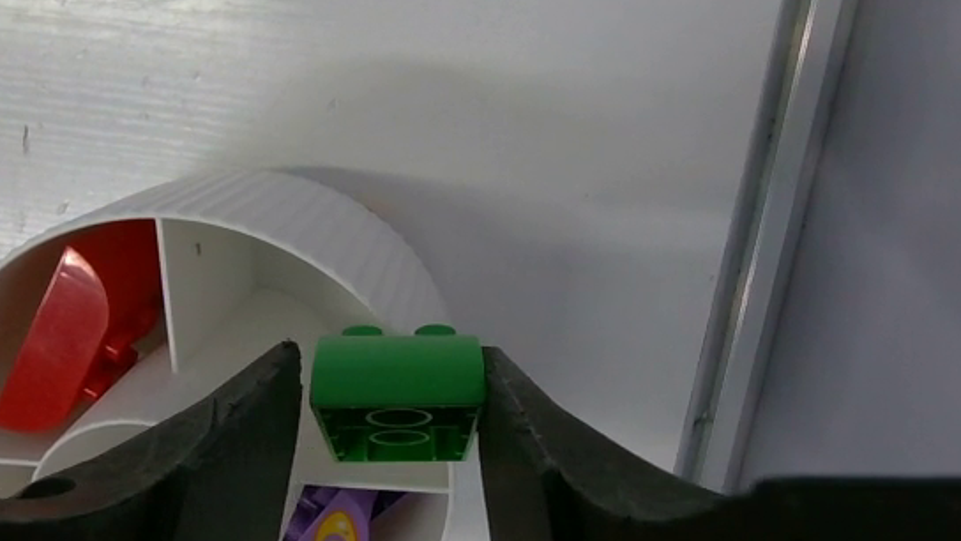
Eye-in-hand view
Using a depth slice that isolates whichever of the white cup at 343,234 and the green lego at 396,395 is nearer, would the slice contain the green lego at 396,395?
[a] no [b] yes

[b]

Would a student be correct in claiming the camera is closer to the white cup at 343,234 than to the green lego at 396,395?
[a] no [b] yes

[a]

